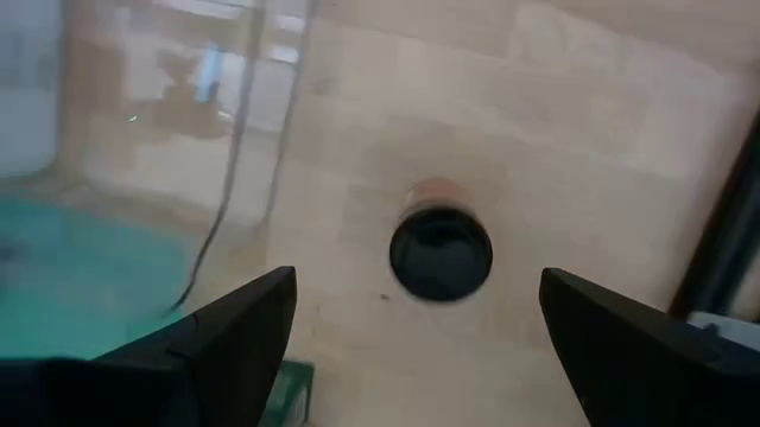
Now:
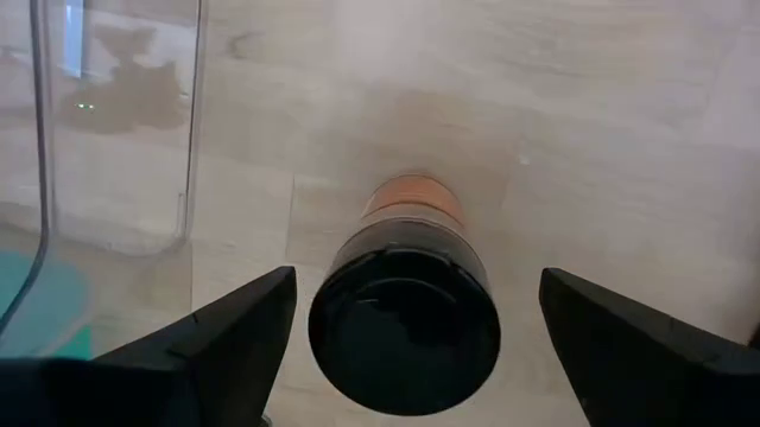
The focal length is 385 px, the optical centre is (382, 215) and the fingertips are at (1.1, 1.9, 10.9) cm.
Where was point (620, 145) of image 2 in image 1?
[578, 166]
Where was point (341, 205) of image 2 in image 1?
[380, 200]
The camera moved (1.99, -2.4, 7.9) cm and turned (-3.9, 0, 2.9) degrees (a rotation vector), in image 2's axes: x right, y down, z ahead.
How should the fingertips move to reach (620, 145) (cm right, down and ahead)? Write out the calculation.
In image 1: (578, 166)
Lens distortion: small
Corrected for the turn = (578, 166) rotated by (3.9, 0, -2.9) degrees = (577, 129)
Disparity in x = 577 − 620 = -43 px
Pixels from centre = 577 − 382 = 195 px
Depth = (focal length × move right − pixels from centre × move ahead) ÷ disparity = (385 × 1.99 − 195 × 7.9) ÷ (-43) = (766.15 − 1540.5) ÷ (-43) = -774.35 ÷ (-43) = 18.0 cm
Right of the camera = (x − centre x) × depth ÷ focal length = (620 − 382) × 18.0 ÷ 385 = 11.1 cm
Down from the camera = (y − centre y) × depth ÷ focal length = (145 − 215) × 18.0 ÷ 385 = -3.3 cm
From the fingertips = (right, down, depth) − fingertips = (11.1, -3.3, 18.0) − (1.1, 1.9, 10.9) = (10.0, -5.2, 7.1) cm
Is that point where the fingertips would close? no
